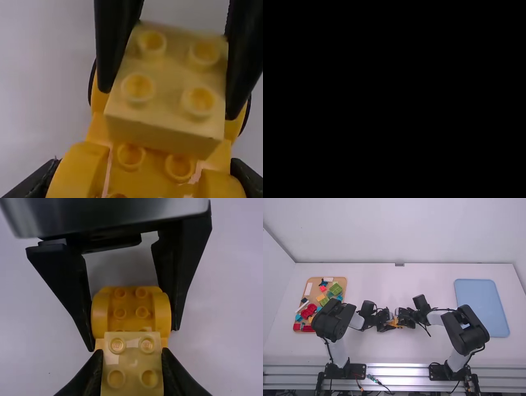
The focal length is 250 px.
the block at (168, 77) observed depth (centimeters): 8
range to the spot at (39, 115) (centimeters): 11
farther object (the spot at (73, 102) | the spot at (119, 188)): spot at (73, 102)
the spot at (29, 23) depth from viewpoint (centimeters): 14
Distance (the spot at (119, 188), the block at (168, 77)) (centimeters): 4
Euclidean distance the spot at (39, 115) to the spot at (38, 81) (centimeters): 2
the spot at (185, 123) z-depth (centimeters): 7
